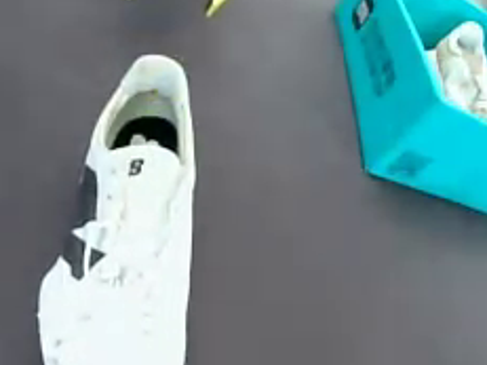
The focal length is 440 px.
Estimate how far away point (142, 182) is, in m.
0.287
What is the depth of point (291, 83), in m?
0.537
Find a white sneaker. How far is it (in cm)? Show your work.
Location: (121, 254)
Edges: (63, 253), (191, 260)
Apparent size = √((191 - 63)² + (260 - 253)²) = 128 px
Physical size ≈ 9.0 cm
Depth = focal length × physical size / apparent size = 440 × 9.0 / 128 = 30.9 cm
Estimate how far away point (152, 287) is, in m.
0.287
